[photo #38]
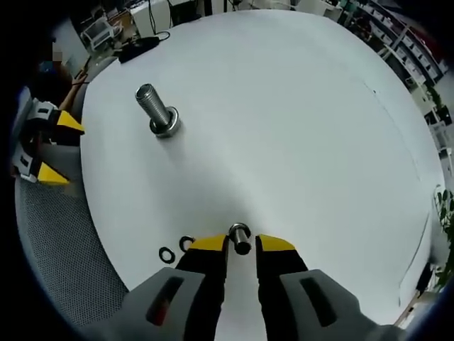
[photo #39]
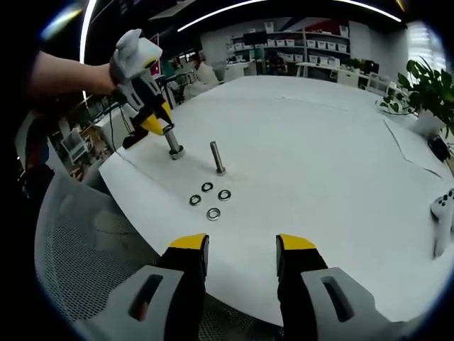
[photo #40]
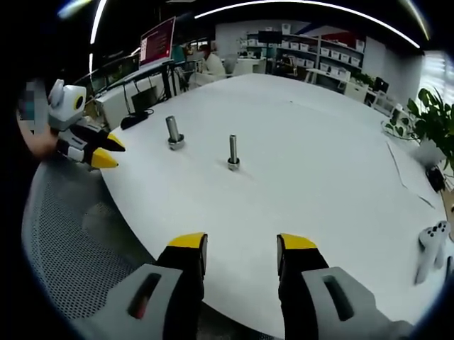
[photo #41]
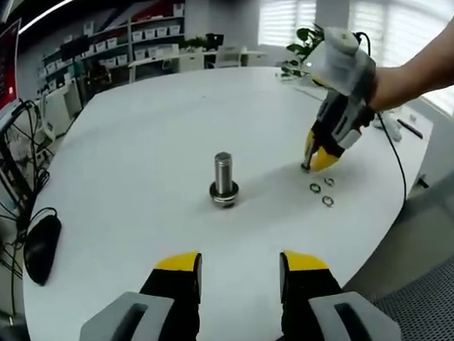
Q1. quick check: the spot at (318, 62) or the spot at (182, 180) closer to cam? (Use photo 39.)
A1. The spot at (182, 180) sits closer.

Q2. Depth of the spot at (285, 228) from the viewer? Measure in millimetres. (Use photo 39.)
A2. That's 166 millimetres.

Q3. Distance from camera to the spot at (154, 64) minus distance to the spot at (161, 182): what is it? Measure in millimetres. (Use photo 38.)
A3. The gap is 54 millimetres.

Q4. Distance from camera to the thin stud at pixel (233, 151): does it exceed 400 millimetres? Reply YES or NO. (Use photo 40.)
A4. NO.

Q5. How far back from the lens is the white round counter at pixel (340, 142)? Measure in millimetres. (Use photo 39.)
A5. Around 264 millimetres.

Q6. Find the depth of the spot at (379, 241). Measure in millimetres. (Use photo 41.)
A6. About 171 millimetres.

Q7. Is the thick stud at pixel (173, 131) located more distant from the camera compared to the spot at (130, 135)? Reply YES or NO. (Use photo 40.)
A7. NO.

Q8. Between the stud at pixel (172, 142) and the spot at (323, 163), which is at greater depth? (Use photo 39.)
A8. The stud at pixel (172, 142), I'd say.

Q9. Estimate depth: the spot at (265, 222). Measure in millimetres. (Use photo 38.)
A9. The depth is 139 millimetres.

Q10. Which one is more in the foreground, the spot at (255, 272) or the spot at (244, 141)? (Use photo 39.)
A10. The spot at (255, 272) is the nearer one.

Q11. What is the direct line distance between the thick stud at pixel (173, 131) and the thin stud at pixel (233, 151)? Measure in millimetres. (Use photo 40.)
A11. They're about 139 millimetres apart.

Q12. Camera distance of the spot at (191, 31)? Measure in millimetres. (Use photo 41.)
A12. Depth: 3951 millimetres.

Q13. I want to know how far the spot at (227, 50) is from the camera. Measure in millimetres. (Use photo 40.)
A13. Roughly 3886 millimetres from the viewpoint.

